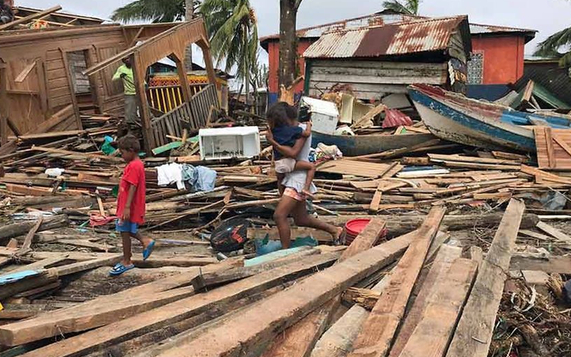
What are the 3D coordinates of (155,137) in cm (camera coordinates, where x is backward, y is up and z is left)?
(-1087, 96, 299)

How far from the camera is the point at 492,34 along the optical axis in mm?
24003

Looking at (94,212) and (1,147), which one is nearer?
(94,212)

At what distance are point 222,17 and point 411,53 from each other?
12.9 metres

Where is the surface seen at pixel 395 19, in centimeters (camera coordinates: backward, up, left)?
(-2569, 870, -600)

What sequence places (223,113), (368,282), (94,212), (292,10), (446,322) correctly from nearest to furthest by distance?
(446,322) < (368,282) < (94,212) < (292,10) < (223,113)

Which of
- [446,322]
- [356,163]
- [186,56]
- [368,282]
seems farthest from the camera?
[186,56]

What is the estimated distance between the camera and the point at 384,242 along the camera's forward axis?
4917mm

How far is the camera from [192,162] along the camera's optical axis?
9.54 m

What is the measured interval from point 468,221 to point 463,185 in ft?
5.89

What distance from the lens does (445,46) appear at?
13211mm

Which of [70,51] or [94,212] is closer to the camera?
[94,212]

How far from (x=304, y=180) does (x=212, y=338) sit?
3226mm

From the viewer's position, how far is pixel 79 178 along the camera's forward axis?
8590 mm

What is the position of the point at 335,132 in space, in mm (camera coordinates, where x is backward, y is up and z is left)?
(-11069, 1072, -1169)

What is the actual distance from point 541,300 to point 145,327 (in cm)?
299

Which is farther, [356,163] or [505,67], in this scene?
[505,67]

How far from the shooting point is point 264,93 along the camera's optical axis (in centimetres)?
2490

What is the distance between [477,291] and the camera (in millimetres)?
3425

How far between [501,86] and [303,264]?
22861 millimetres

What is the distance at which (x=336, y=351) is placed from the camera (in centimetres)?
262

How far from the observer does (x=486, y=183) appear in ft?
26.3

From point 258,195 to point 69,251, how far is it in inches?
111
